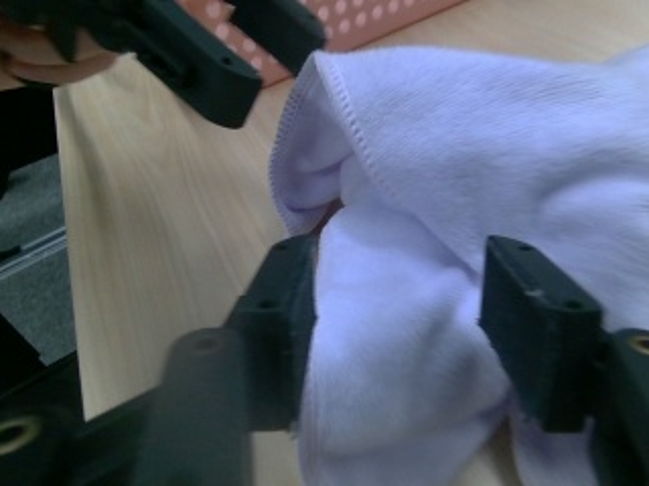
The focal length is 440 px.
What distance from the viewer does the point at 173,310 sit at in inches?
9.26

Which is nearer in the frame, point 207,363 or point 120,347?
point 207,363

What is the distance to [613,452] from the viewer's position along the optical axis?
0.06 m

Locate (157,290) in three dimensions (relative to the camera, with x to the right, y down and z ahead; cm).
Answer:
(-9.0, 2.6, 24.6)

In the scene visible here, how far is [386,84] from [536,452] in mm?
141

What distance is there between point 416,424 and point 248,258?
0.436 ft

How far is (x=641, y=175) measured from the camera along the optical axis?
142 mm

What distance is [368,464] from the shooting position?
0.15m

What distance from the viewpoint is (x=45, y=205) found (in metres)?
1.50

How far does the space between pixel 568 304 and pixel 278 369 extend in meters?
0.05

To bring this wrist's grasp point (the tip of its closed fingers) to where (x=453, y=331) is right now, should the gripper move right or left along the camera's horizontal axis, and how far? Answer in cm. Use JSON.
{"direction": "right", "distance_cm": 2.6}

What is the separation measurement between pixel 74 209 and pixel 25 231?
135.6 cm

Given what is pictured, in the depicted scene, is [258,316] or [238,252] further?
[238,252]

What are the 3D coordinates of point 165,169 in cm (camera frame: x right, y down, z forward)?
(-10.9, -5.1, 31.4)

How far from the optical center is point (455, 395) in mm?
147

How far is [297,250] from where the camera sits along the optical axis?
0.10 metres

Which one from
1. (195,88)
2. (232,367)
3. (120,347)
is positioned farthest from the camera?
(120,347)

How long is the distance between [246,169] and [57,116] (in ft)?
0.69

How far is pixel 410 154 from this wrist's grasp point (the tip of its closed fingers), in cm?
6.6

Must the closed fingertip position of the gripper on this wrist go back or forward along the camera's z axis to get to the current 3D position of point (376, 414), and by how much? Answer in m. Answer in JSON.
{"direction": "forward", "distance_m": 0.032}

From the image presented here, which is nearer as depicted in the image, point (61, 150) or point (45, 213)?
point (61, 150)

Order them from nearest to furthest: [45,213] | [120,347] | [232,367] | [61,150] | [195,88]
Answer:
1. [232,367]
2. [195,88]
3. [120,347]
4. [61,150]
5. [45,213]

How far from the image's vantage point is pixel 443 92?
0.16 metres

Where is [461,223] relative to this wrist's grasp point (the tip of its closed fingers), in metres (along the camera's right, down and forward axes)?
(0.034, -0.014, 0.053)

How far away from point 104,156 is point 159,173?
0.193 feet

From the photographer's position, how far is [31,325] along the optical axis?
3.918 ft

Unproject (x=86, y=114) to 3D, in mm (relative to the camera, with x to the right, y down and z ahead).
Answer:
(-199, -109, 386)
